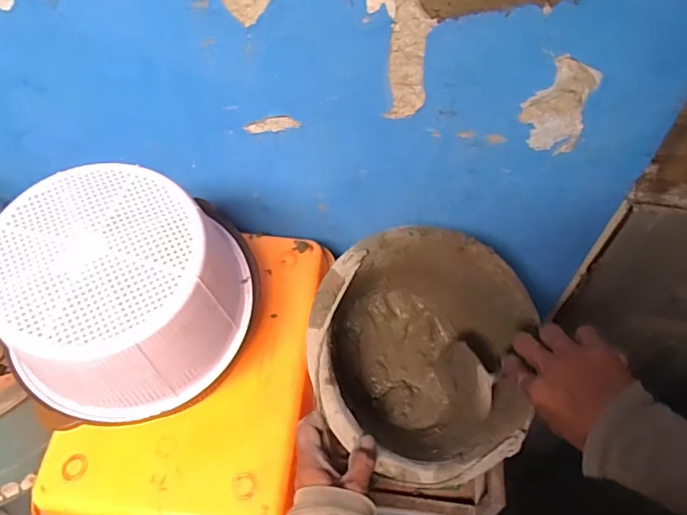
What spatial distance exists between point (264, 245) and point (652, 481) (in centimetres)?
44.5

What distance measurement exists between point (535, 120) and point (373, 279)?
25.2 cm

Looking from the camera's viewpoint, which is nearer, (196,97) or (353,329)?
(196,97)

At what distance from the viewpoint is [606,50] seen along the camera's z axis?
474mm

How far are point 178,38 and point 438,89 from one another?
0.265m

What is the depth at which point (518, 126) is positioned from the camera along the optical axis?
55.4 centimetres

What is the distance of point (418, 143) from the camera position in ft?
1.915

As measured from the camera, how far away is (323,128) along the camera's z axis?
0.581m

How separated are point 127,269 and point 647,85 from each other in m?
0.492

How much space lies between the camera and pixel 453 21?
47.0cm

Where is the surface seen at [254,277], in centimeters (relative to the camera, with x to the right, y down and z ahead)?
(-8.6, 1.9, 50.1)

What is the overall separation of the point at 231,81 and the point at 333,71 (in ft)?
0.367

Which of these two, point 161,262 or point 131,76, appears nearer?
point 161,262

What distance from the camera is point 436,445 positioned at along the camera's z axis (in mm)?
539

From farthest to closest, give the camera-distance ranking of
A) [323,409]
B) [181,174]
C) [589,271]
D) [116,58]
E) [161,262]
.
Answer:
[589,271] → [181,174] → [116,58] → [323,409] → [161,262]

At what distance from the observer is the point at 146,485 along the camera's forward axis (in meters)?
0.484

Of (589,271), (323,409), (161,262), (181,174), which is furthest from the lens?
(589,271)

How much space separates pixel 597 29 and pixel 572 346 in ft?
0.924

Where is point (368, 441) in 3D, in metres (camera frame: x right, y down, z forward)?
(0.023, 0.170, 0.479)

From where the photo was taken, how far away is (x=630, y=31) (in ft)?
1.501

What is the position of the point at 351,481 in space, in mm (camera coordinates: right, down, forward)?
(7, 190, 439)

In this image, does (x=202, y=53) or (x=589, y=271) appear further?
(x=589, y=271)

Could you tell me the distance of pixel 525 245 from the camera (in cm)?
68.2
